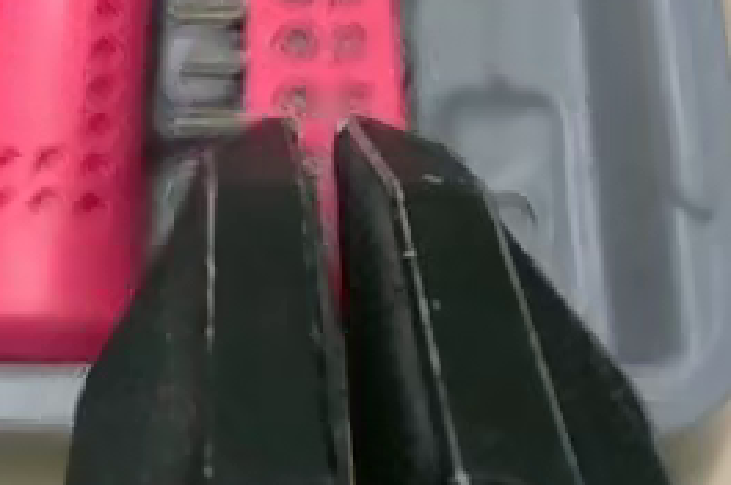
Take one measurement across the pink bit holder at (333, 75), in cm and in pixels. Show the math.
Physical span: about 1.7 cm
Endpoints: (246, 75), (406, 75)
Apparent span = 406 - 246 = 160 px
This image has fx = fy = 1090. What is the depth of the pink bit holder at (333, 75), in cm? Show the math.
Depth = focal length * physical span / apparent span = 1090 * 1.7 / 160 = 11.6 cm
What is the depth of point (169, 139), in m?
0.12
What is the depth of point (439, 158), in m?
0.09
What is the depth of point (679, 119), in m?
0.11
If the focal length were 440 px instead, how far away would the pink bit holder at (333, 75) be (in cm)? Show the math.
Depth = focal length * physical span / apparent span = 440 * 1.7 / 160 = 4.7 cm
